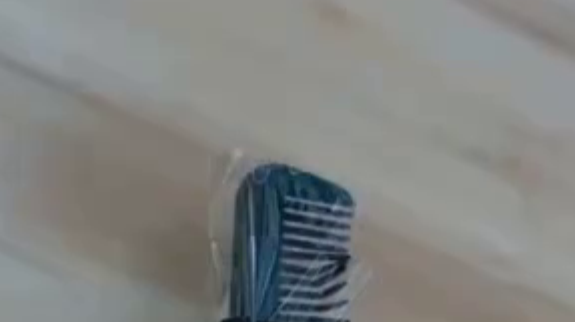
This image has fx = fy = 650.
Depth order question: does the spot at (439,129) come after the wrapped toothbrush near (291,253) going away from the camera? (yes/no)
Yes.
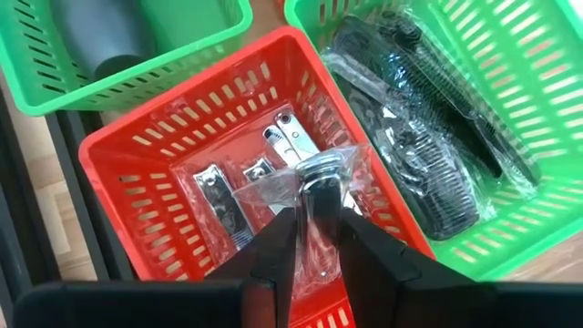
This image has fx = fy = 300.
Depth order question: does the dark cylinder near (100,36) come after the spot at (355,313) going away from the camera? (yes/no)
Yes.
